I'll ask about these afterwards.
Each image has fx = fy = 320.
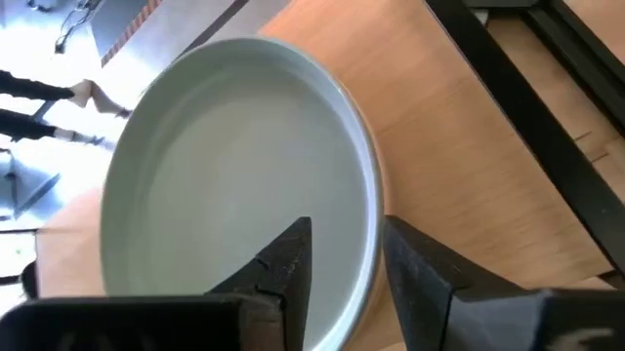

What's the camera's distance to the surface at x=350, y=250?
5.9 in
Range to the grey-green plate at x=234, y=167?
7.6 in
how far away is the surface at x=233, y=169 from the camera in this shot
7.6 in
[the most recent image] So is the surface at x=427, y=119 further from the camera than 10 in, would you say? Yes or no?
No
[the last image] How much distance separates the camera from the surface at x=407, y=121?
6.0 in
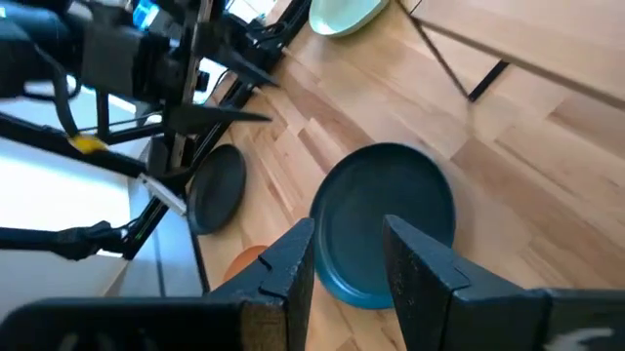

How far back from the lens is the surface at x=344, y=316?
15.5 in
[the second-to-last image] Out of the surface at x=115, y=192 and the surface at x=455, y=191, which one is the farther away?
The surface at x=115, y=192
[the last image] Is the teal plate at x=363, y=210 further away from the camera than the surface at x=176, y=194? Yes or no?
No
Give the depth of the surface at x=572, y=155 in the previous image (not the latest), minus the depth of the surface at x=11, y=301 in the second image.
-97.5 in
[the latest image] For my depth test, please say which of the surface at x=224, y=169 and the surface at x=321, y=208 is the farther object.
The surface at x=224, y=169
